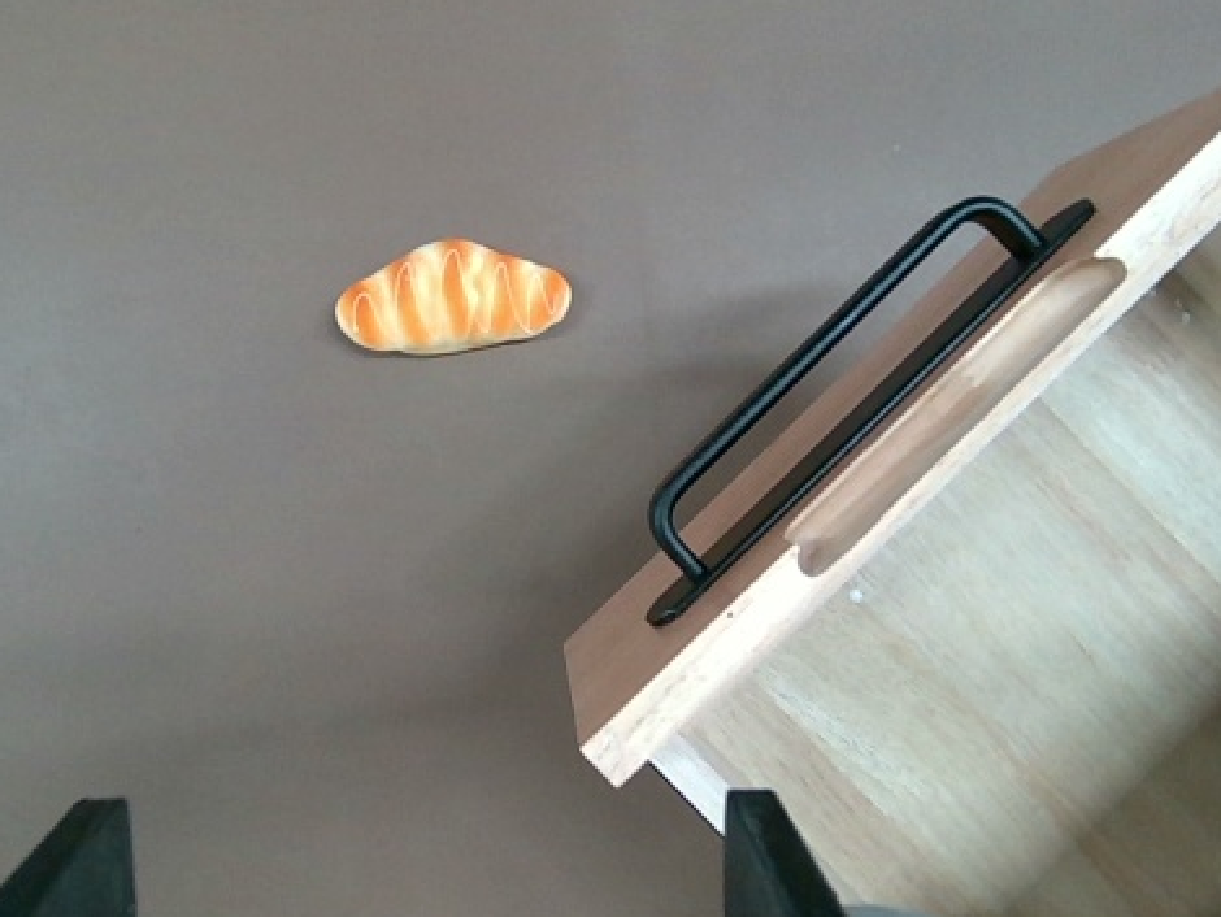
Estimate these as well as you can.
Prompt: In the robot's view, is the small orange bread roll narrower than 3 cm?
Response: No

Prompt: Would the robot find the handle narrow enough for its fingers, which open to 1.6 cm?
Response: No

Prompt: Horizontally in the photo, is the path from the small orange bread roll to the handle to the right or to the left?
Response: Right

